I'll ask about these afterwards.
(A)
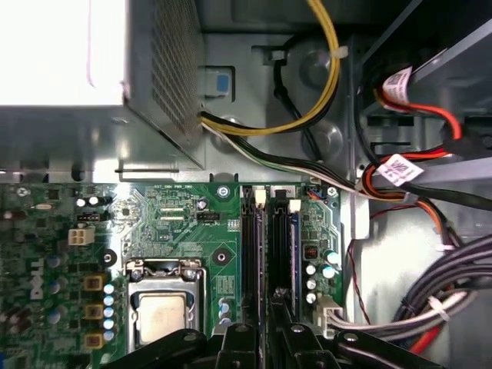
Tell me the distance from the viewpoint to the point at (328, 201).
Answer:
20.5 cm.
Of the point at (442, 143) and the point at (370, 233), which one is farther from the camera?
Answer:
Farther: the point at (370, 233)
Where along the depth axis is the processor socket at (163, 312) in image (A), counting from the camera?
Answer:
Looks like 19.4 cm.
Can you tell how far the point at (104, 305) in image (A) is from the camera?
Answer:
Maybe 19.4 cm.
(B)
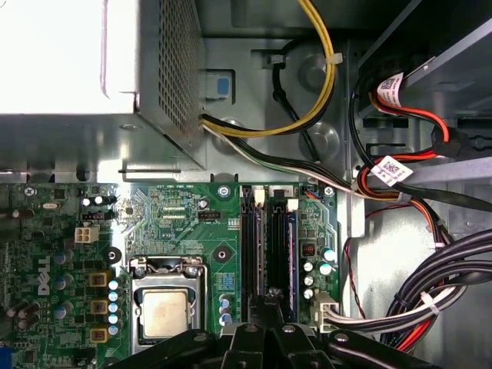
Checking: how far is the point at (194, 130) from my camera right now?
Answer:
It's 16.3 cm away.
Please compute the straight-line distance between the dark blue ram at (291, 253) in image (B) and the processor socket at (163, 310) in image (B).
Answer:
Approximately 9.3 cm.
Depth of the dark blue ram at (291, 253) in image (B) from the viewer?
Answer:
It's about 19.1 cm away.
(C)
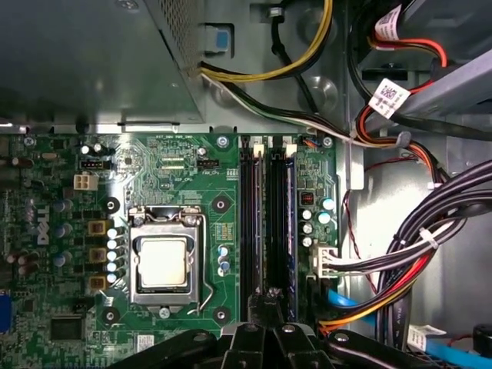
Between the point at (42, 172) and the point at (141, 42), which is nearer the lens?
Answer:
The point at (141, 42) is closer.
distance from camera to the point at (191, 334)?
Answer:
Close to 10.3 cm.
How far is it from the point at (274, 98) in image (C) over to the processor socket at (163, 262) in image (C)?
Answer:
I'd say 13.9 cm.
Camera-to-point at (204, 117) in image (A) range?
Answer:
19.1 cm, roughly.
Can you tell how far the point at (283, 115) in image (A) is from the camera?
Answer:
Around 21.7 cm.
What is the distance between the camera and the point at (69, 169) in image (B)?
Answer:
Looks like 20.3 cm.
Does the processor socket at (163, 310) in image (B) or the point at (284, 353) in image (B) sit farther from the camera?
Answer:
The processor socket at (163, 310) in image (B) is further.
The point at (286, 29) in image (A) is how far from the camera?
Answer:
About 21.4 cm.
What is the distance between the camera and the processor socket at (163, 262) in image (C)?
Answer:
It's 20.2 cm away.
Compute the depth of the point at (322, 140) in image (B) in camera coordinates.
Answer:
It's roughly 22.5 cm from the lens.
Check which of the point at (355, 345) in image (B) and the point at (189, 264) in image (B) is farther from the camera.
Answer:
The more distant is the point at (189, 264) in image (B).
